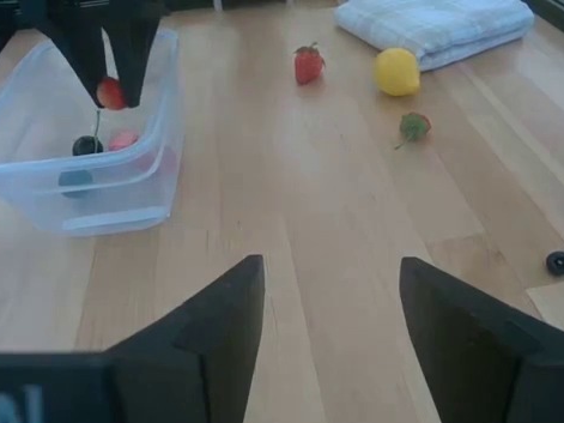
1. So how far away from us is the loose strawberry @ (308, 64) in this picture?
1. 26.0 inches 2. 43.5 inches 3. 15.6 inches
3. 15.6 inches
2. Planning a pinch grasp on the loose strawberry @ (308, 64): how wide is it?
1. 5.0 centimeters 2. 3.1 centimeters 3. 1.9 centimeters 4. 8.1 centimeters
2. 3.1 centimeters
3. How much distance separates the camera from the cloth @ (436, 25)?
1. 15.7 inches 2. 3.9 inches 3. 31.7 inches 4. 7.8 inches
1. 15.7 inches
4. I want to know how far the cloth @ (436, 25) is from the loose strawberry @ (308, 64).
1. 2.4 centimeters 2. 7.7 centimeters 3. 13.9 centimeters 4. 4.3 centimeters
3. 13.9 centimeters
